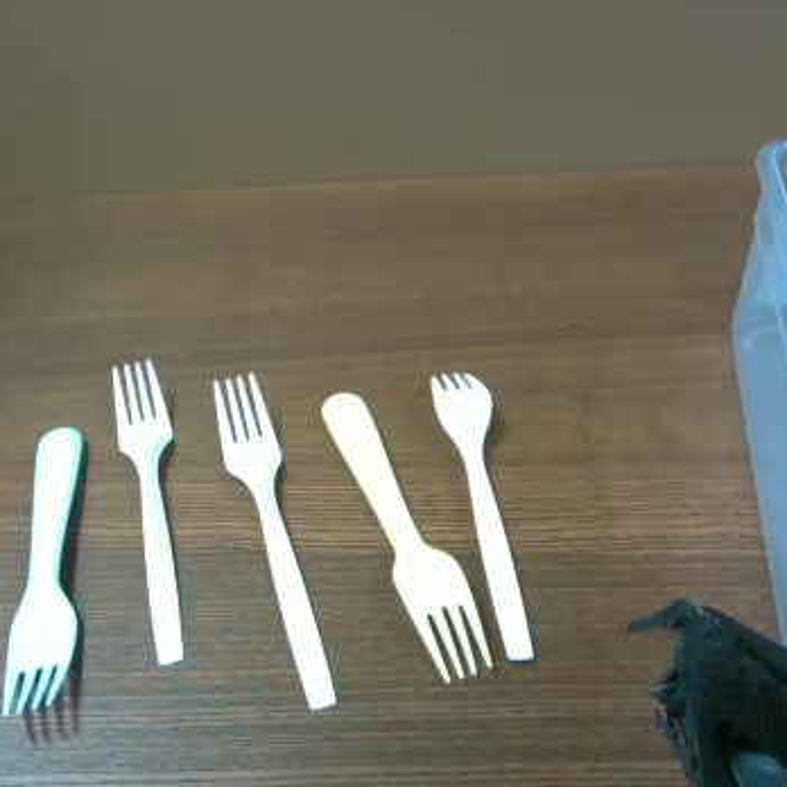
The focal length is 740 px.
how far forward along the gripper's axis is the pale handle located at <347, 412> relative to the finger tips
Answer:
25.5 cm
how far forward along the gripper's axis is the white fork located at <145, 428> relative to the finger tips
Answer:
25.4 cm
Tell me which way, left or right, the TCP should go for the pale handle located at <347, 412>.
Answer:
right
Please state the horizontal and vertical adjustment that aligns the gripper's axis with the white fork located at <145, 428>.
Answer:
9.1 cm left and 11.3 cm down
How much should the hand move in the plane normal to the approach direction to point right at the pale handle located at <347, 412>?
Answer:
1.1 cm right and 10.5 cm down
